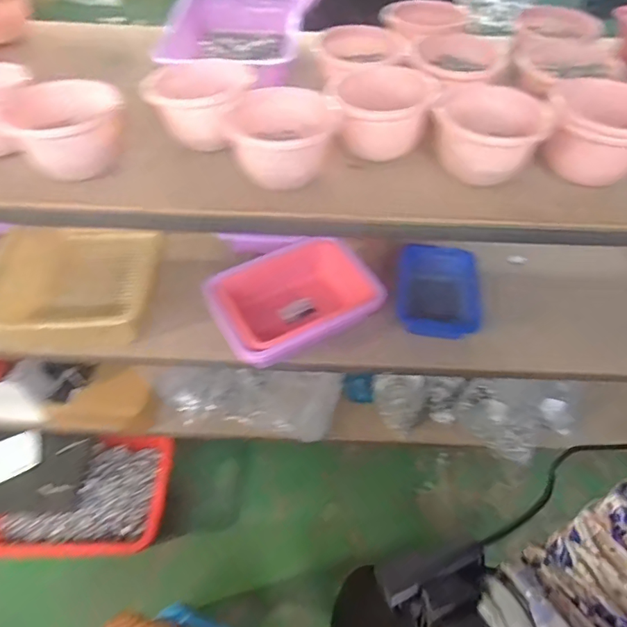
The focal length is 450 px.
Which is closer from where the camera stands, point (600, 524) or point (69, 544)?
point (600, 524)

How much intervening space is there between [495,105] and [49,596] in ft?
4.542

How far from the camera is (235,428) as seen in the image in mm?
1236

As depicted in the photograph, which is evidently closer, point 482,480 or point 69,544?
point 69,544

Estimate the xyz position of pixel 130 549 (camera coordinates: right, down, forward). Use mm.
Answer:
(-448, 577, 1114)

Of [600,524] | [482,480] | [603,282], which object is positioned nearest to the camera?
[600,524]

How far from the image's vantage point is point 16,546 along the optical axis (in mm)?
1116

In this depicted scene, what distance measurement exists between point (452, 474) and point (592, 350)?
56.9cm

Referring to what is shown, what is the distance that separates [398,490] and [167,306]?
3.138 feet

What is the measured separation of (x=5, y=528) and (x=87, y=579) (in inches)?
9.42

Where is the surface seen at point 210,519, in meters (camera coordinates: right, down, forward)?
(-0.285, 0.573, 1.263)

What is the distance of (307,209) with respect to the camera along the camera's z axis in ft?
2.320

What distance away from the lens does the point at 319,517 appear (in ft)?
4.176

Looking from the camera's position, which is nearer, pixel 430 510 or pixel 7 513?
pixel 7 513

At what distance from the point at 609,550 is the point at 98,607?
1.226m

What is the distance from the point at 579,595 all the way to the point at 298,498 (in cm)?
110.3

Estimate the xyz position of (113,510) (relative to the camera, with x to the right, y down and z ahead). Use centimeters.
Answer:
(-51.8, 51.0, 118.2)

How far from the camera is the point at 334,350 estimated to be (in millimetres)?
884

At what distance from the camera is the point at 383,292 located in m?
0.866

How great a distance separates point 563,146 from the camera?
24.52 inches

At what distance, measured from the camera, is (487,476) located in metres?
1.375

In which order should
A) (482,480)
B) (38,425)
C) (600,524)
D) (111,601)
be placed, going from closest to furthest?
(600,524)
(111,601)
(38,425)
(482,480)

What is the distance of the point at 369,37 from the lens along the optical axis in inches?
32.25
